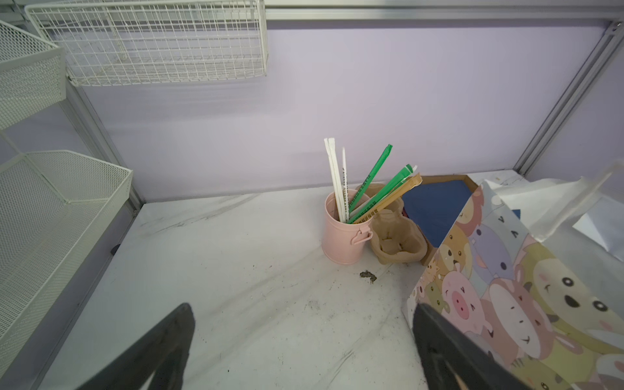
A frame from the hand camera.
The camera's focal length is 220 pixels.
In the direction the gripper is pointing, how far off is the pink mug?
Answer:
26.4 centimeters
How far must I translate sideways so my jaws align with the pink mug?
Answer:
right by 7.7 centimeters
